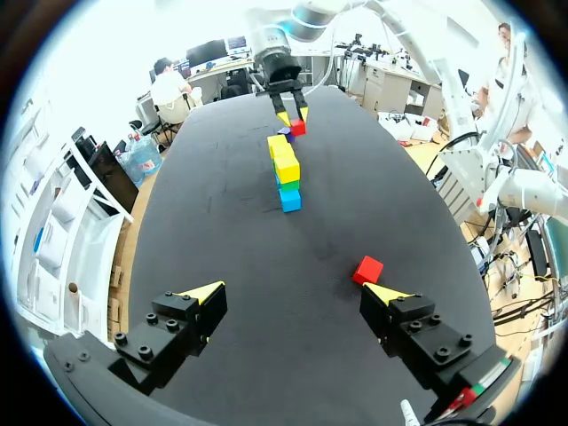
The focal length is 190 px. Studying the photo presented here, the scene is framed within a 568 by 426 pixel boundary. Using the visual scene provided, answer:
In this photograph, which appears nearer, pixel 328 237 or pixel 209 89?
pixel 328 237

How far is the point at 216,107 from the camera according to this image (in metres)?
0.64

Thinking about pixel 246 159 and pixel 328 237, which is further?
pixel 246 159

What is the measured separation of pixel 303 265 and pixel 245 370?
0.18 meters

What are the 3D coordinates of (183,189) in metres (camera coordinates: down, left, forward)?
(-0.064, 0.249, 0.371)

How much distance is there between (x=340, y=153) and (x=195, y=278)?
396 millimetres

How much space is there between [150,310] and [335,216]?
364 mm

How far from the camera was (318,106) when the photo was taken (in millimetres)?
570

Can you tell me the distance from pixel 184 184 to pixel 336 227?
34.9cm

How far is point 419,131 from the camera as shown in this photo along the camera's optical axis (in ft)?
5.58

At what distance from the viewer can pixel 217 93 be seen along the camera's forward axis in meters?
2.29

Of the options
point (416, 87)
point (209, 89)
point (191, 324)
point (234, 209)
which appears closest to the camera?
point (191, 324)

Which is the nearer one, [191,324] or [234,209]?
[191,324]

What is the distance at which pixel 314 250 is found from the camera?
0.920 ft

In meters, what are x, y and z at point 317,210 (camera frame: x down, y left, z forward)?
(-0.012, -0.043, 0.322)

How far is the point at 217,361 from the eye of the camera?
186 millimetres

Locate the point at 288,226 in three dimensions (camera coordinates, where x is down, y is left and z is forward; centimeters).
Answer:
(1.5, 0.6, 30.7)

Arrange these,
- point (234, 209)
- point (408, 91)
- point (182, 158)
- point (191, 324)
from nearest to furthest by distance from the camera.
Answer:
point (191, 324) < point (234, 209) < point (182, 158) < point (408, 91)

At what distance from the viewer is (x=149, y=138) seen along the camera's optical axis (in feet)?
4.74

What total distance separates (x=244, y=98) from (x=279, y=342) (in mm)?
841

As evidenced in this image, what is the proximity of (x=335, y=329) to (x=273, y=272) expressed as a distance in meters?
0.12

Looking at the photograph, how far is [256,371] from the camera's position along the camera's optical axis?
18.1cm

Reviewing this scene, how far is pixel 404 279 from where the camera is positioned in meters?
0.24
